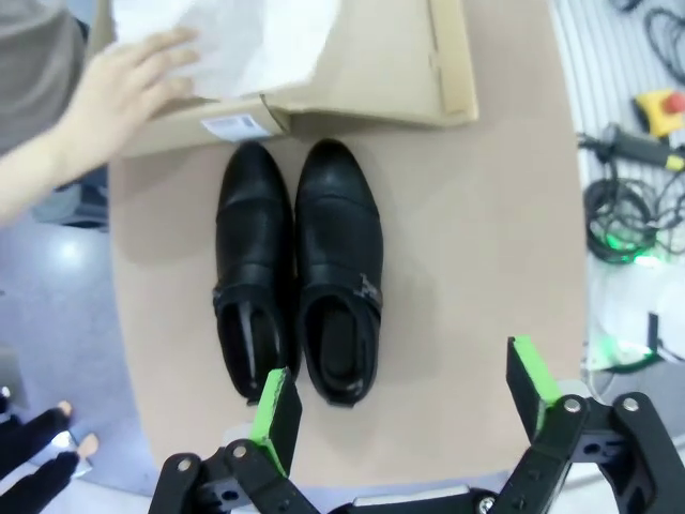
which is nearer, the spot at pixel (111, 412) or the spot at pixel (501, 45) The spot at pixel (501, 45).
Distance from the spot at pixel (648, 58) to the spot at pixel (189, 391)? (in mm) About 966 mm.
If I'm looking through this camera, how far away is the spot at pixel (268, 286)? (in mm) About 347 mm.
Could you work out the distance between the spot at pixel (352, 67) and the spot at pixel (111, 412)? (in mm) About 1824 mm.
